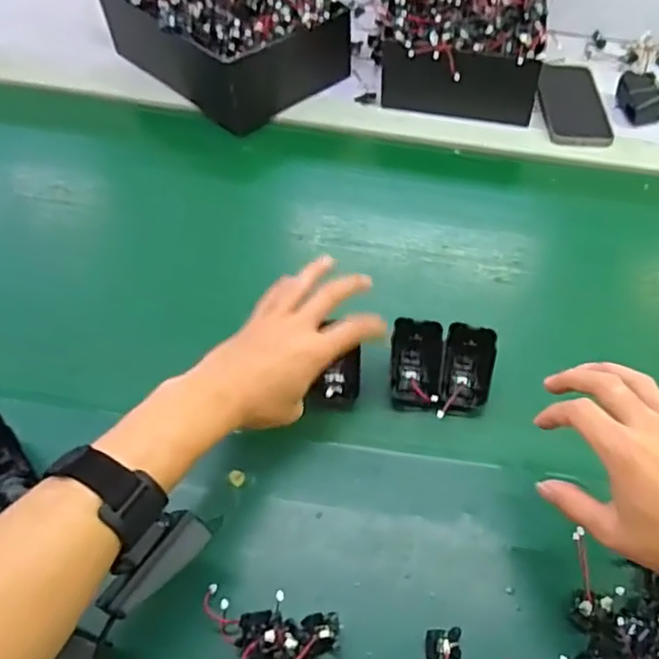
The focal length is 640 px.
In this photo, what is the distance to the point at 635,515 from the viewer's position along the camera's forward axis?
0.324 metres

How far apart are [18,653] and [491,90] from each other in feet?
2.140

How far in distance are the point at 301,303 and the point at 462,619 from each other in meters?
0.257

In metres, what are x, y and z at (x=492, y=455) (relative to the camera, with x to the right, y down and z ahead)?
(0.143, 0.108, 0.526)

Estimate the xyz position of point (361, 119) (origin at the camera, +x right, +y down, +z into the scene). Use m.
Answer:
(0.046, -0.250, 0.777)

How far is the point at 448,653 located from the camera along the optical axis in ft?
1.337

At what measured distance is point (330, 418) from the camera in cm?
52.7

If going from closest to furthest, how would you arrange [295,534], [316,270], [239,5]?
[295,534], [316,270], [239,5]

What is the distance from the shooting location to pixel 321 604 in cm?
44.3

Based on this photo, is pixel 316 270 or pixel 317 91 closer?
pixel 316 270

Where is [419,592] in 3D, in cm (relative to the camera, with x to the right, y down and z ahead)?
(6.6, 18.7, 44.0)

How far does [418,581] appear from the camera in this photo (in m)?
0.444

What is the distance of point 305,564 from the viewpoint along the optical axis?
0.460 meters

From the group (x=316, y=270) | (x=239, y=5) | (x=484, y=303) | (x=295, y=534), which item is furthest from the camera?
(x=239, y=5)

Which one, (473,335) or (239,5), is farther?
(239,5)

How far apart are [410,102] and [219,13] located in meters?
0.232

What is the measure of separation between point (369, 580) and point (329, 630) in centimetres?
4.7

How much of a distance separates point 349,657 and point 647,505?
0.228 metres

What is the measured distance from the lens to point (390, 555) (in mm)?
455

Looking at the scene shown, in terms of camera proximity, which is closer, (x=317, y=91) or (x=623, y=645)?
(x=623, y=645)

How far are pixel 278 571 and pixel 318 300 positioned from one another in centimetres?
20.1

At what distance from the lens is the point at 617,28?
880 mm

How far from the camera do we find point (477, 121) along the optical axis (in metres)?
0.750
